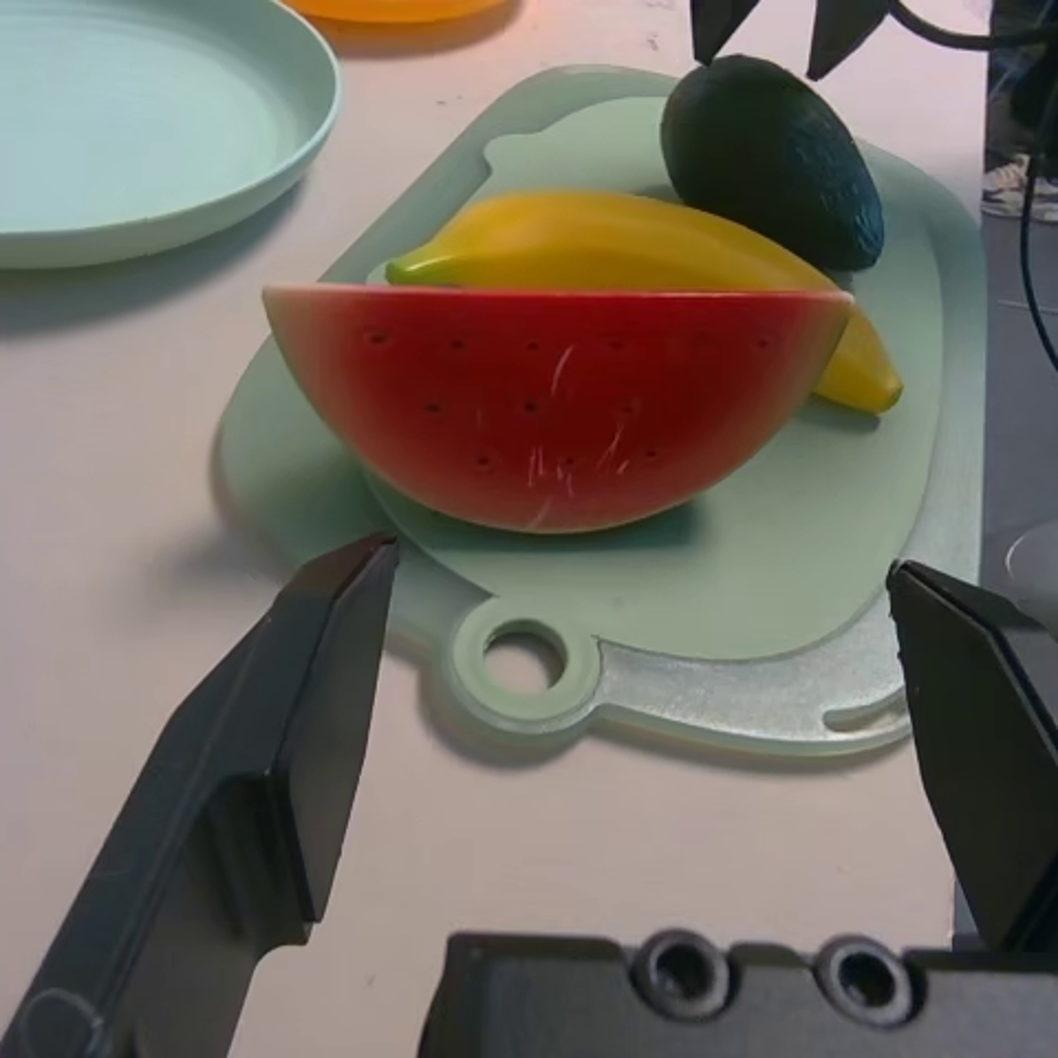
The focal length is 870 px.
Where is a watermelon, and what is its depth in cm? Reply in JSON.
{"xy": [519, 408], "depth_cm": 19.8}
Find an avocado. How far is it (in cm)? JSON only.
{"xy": [759, 153], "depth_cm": 31.2}
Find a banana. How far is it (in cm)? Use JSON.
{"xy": [534, 241], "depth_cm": 27.7}
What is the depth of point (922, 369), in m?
0.308
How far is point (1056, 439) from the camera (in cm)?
168.2
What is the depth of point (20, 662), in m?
0.192
